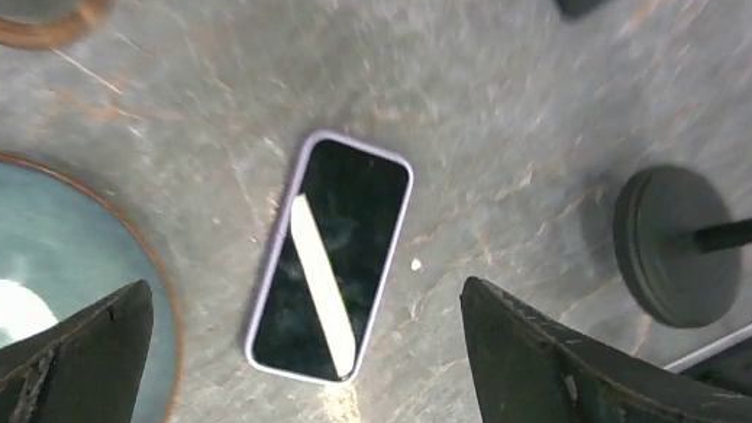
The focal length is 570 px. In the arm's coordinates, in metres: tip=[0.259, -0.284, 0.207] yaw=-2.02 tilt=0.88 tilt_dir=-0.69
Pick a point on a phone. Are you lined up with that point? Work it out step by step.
Phone: pixel (344, 204)
Spot straight below the gripper: (215, 240)
Gap right in the image ≈ 0.079 m
Gap up in the image ≈ 0.021 m
Image right, in the arm's axes = (cos(yaw), sin(yaw)) = (cos(-2.02), sin(-2.02)) = (-0.434, -0.901)
Image up, in the arm's axes = (-sin(yaw), cos(yaw)) = (0.901, -0.434)
Move = gap right × image right + gap up × image up = 0.079 × (-0.434, -0.901) + 0.021 × (0.901, -0.434) = (-0.015, -0.080) m
Target = tip + move = (0.259, -0.284) + (-0.015, -0.080) = (0.244, -0.364) m
Distance to move = √((-0.015)² + (-0.080)²) = 0.081 m
Lined up (within 0.02 m)? 0.081 ≥ 0.02, so no
